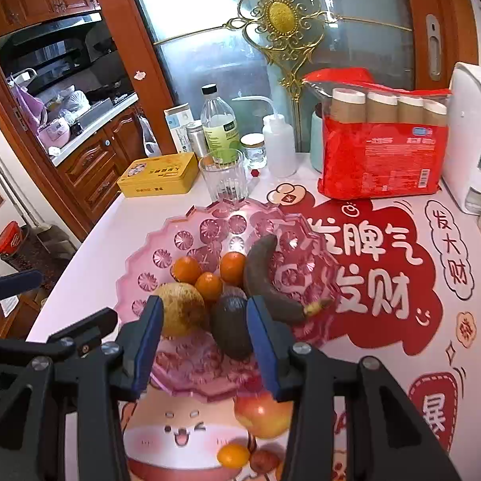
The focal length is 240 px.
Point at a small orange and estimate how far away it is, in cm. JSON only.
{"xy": [187, 270], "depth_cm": 33.1}
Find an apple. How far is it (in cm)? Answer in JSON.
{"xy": [266, 419], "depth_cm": 17.4}
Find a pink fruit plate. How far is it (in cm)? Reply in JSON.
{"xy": [189, 365], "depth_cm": 24.5}
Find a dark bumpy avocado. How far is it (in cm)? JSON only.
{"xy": [229, 328], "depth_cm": 25.0}
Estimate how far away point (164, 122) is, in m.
0.594
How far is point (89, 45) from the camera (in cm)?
146.8
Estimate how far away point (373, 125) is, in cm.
27.7
